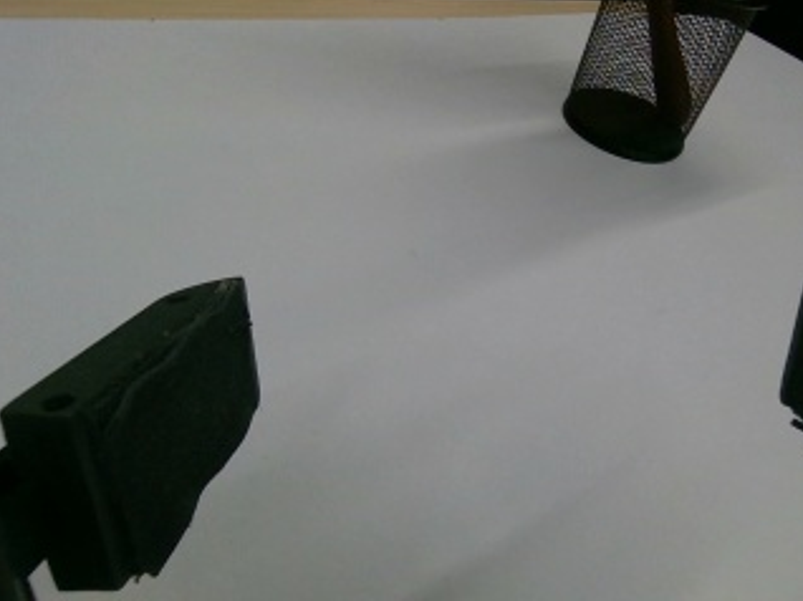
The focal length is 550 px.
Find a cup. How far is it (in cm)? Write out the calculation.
Pixel: (650, 74)
Edge pixels: (591, 33), (711, 93)
Size in pixels = sqrt((711 - 591)^2 + (93 - 33)^2) = 134 px
True size: about 7.7 cm
Distance from the camera = focal length * true size / size in pixels = 550 * 7.7 / 134 = 31.6 cm
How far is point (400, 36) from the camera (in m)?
0.383
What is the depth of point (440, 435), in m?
0.175
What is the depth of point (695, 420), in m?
0.206
